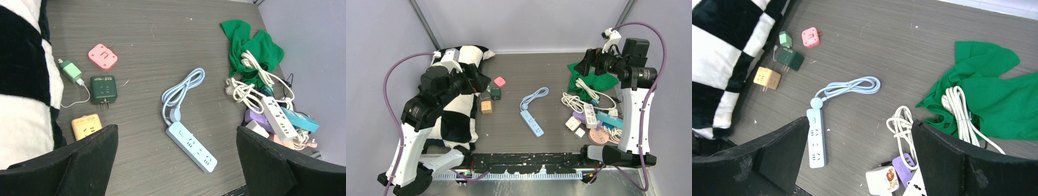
1. How far away does the spot at (x=277, y=50) sit from the point where this was shot? I need it in millimetres. Digits only.
838
2. Depth check: which is nearer the camera, the spot at (x=41, y=166) or the dark green adapter at (x=103, y=88)?
spot at (x=41, y=166)
3. From the camera, how far is the spot at (x=281, y=178)? I need it in millimetres. Digits only.
79
4. Distance between the dark green adapter at (x=103, y=88) and the spot at (x=281, y=178) please
I need it in millimetres. Digits only.
454
5. From the camera's viewpoint, is the spot at (x=164, y=190) closer in than the spot at (x=24, y=135)?
No
6. Tell me the distance from the viewpoint to the spot at (x=86, y=150). I need it in millimetres. Digits only.
98
